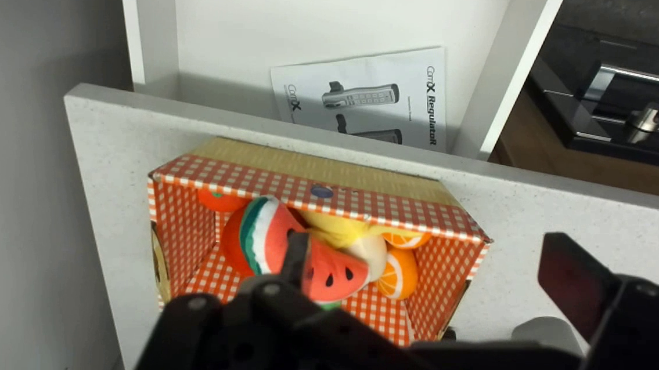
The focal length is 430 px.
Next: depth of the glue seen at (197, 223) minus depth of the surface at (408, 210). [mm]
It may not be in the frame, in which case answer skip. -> skip
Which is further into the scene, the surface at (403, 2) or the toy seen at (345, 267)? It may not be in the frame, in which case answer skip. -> the surface at (403, 2)
